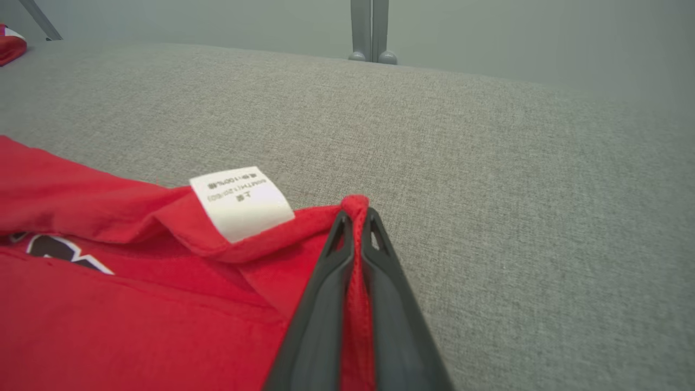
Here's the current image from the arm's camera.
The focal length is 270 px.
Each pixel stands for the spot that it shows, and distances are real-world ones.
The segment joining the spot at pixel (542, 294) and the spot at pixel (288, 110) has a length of 19.4cm.
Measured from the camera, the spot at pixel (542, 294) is 12.1cm away.
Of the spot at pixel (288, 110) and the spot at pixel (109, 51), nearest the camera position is the spot at pixel (288, 110).
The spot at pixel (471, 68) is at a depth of 47.2cm.
